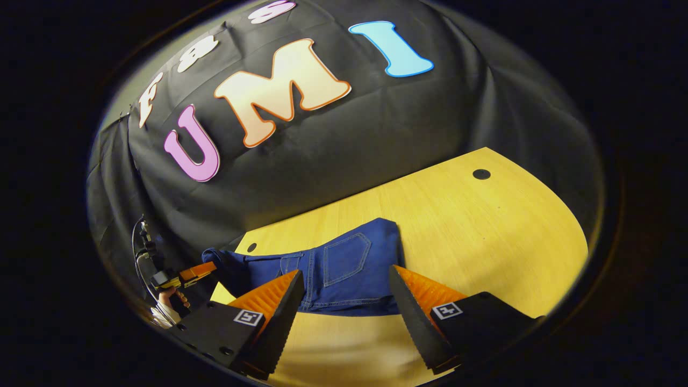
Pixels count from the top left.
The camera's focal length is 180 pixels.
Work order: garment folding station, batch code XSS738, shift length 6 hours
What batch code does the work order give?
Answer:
XSS738
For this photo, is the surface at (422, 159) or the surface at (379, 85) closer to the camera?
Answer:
The surface at (379, 85).
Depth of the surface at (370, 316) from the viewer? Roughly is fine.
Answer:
25cm.
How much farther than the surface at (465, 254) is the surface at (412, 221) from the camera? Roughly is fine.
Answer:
15cm.
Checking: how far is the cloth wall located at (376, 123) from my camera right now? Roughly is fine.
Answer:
45cm.
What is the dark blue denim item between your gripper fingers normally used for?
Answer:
It is worn as clothing on the lower body.
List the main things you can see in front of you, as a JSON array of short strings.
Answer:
["folded dark blue jeans", "wooden table", "black cloth backdrop", "large colourful letters", "black and orange gripper fingers", "cables"]
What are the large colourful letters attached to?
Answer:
The black cloth backdrop
